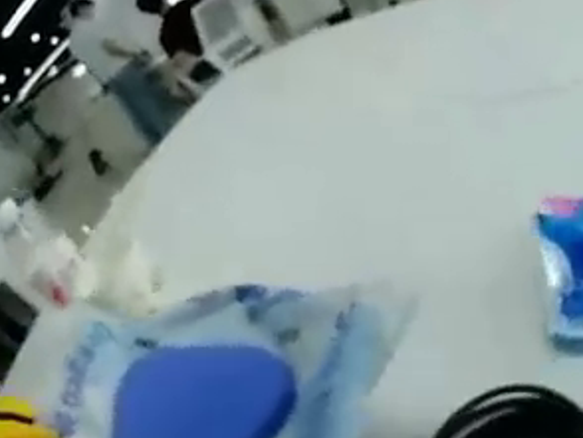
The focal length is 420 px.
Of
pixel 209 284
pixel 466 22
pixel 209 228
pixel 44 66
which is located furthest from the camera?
pixel 44 66

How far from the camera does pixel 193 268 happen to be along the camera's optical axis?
0.407 m

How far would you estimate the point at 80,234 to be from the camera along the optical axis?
11.147 feet

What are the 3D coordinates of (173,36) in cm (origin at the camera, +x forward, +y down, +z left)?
(260.1, -126.6, 79.8)

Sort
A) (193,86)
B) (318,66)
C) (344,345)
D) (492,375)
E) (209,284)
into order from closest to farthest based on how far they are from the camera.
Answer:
(344,345), (492,375), (209,284), (318,66), (193,86)

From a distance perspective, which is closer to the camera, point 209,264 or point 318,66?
point 209,264

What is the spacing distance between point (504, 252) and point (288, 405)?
0.169m

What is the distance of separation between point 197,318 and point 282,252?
0.474 feet

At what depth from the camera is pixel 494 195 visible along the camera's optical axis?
278 millimetres

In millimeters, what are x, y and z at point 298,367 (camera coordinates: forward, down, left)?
(154, 56, -2)

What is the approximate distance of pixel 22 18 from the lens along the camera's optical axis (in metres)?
3.843

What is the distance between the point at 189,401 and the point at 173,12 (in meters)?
2.841

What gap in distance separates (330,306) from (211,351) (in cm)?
6.9

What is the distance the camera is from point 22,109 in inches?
164.43

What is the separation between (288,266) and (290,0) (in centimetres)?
445.5

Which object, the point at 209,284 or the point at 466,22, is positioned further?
the point at 466,22

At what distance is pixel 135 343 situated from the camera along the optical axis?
0.731 ft

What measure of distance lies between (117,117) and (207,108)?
376.0 centimetres

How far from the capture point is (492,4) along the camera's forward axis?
25.06 inches

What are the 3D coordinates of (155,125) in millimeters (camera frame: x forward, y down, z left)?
(3279, -794, 1101)

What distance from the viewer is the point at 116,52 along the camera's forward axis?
3070 mm

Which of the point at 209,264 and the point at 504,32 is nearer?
the point at 209,264

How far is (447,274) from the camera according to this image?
24.6cm
